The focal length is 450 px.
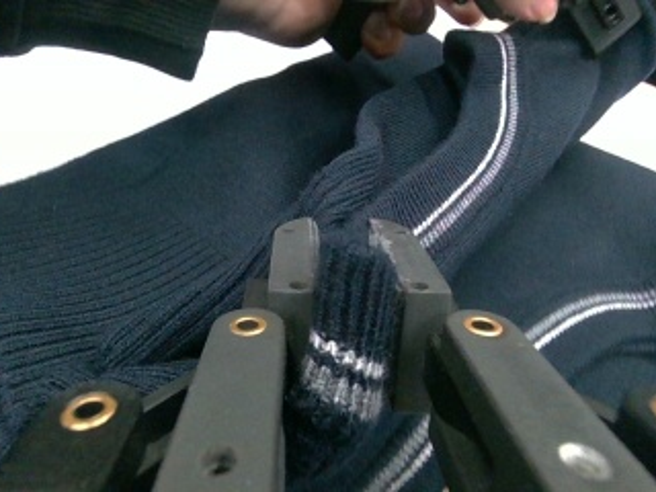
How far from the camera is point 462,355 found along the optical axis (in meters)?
0.068

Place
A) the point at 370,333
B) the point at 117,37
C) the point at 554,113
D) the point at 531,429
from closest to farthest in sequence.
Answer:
the point at 531,429
the point at 370,333
the point at 117,37
the point at 554,113

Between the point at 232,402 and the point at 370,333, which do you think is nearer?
the point at 232,402

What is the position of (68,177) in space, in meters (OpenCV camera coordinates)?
(-0.119, -0.032, 0.197)

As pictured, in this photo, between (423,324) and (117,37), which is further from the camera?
(117,37)

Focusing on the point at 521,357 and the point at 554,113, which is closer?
the point at 521,357

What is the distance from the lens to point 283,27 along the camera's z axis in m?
0.169

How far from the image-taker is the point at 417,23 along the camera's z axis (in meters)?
0.197

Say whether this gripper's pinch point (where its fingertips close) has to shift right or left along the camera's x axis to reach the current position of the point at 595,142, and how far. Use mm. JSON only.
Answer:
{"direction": "right", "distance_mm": 190}

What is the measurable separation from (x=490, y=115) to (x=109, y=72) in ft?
0.786

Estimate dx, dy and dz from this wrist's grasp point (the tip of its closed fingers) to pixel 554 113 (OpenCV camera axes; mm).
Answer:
(99, -66, 93)

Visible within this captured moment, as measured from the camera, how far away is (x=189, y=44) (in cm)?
14.6

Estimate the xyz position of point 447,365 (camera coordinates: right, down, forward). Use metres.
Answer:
(0.019, 0.019, 0.073)

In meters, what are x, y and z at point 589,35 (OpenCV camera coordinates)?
(0.125, -0.101, 0.218)

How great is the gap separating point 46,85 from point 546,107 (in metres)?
0.279

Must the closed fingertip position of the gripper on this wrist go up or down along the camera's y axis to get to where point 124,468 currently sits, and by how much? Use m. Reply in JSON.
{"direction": "down", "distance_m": 0.020}

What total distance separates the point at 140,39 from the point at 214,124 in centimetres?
9.3

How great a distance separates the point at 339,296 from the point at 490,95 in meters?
0.152

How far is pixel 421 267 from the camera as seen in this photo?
0.290ft

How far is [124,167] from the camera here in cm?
20.8

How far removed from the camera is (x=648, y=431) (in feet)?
0.187

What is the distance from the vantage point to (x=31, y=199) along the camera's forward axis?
18.5 cm

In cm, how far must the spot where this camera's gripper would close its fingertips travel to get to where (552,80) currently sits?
16.5

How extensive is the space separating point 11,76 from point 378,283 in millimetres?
293

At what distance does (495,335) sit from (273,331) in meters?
0.036

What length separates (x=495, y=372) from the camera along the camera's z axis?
0.209 ft

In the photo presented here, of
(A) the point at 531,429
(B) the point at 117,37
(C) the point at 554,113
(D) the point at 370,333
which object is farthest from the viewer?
(C) the point at 554,113
